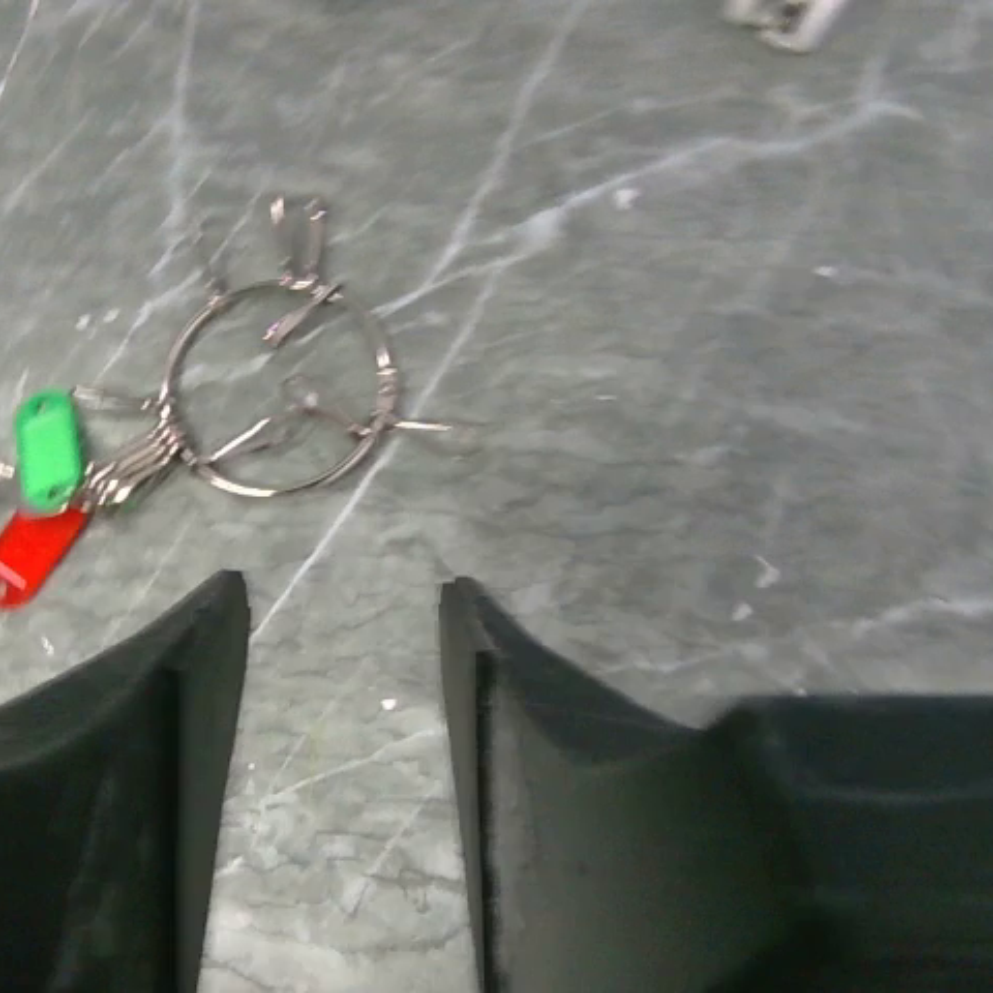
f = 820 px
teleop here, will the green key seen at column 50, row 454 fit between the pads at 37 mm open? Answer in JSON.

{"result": true}

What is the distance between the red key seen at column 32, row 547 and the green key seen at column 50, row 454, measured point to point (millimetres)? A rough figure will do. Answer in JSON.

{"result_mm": 33}

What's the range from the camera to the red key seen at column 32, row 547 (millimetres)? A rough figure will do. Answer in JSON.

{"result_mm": 278}

